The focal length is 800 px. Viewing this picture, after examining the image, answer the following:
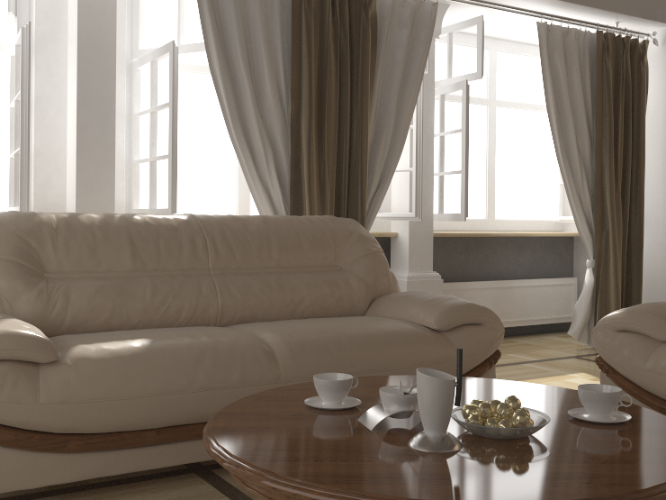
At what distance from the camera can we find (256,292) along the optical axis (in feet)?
10.7

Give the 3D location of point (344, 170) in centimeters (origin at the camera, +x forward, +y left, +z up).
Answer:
(440, -6, 44)

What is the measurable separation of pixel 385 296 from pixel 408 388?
64.9 inches

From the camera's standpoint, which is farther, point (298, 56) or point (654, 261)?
point (654, 261)

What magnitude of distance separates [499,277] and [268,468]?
4.74 meters

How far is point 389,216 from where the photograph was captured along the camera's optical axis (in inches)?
201

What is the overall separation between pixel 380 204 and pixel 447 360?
1679 mm

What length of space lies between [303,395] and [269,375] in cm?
50

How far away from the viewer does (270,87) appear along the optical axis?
419cm

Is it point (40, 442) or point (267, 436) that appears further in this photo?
point (40, 442)

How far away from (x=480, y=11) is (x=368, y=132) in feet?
5.11

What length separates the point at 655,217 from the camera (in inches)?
230

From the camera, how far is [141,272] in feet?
10.1

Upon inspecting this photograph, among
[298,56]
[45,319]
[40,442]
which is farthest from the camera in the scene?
[298,56]

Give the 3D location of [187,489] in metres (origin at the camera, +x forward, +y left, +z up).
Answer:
(2.61, 0.47, -0.77)

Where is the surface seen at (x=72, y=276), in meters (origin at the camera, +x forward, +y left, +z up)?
(2.96, 0.96, -0.10)

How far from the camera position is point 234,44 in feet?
13.4

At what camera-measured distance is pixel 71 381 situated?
2.38 meters

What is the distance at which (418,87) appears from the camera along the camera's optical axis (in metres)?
4.75

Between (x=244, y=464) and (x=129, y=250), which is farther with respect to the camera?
(x=129, y=250)

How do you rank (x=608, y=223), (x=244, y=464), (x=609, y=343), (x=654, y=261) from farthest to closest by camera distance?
(x=654, y=261)
(x=608, y=223)
(x=609, y=343)
(x=244, y=464)

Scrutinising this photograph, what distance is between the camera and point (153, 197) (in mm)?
4403

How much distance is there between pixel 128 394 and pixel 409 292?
147cm
